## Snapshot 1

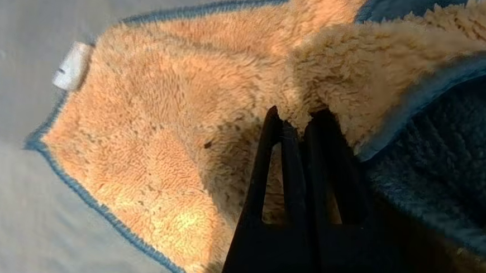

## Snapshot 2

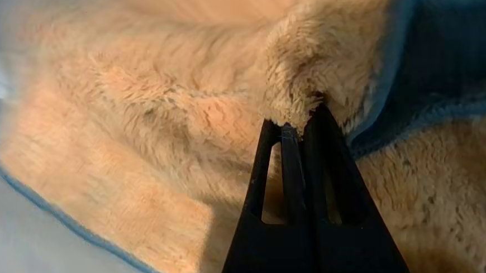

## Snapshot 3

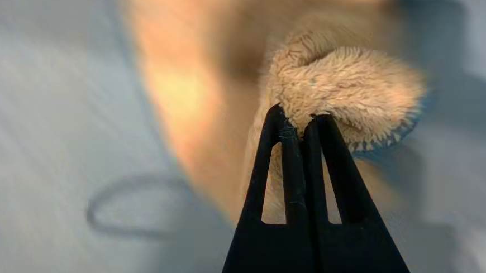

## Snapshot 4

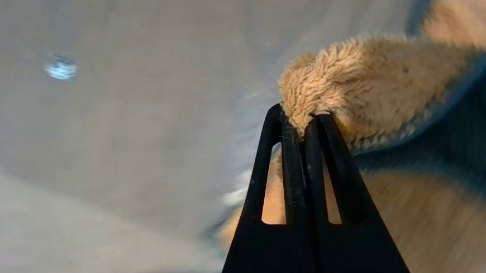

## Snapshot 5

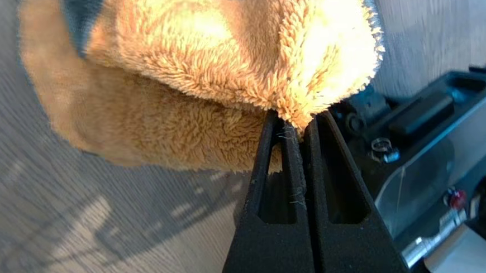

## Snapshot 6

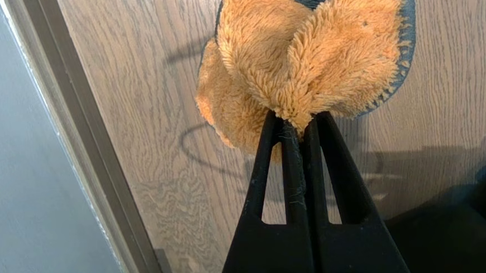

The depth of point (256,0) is 160 millimeters.
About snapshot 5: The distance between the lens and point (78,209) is 482 millimeters.
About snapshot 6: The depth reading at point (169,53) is 475 millimeters.
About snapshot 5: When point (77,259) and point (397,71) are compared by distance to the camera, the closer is point (77,259).
